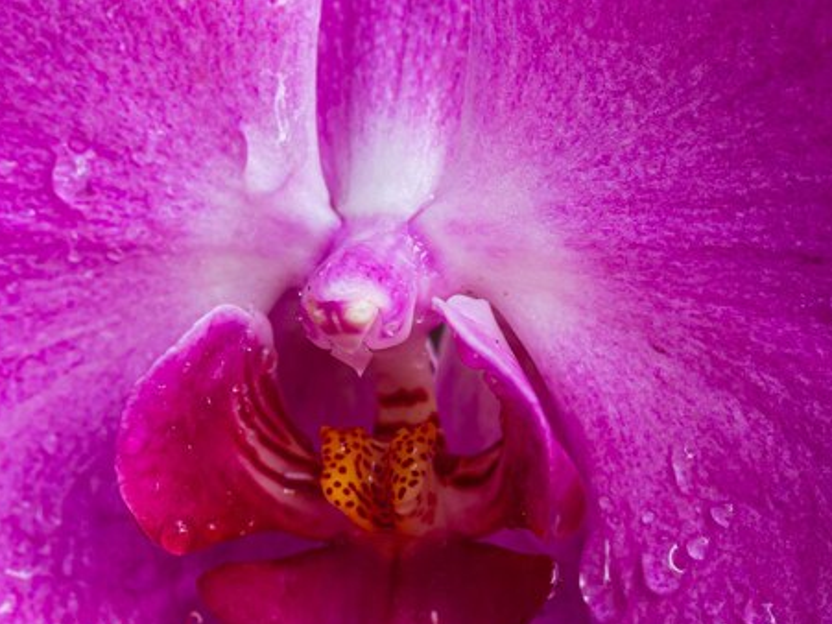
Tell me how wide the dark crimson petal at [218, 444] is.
Around 1.1 centimetres across.

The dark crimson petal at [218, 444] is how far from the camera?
Around 12.7 centimetres.

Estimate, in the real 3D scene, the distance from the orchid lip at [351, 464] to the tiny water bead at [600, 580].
Roughly 1.5 centimetres.

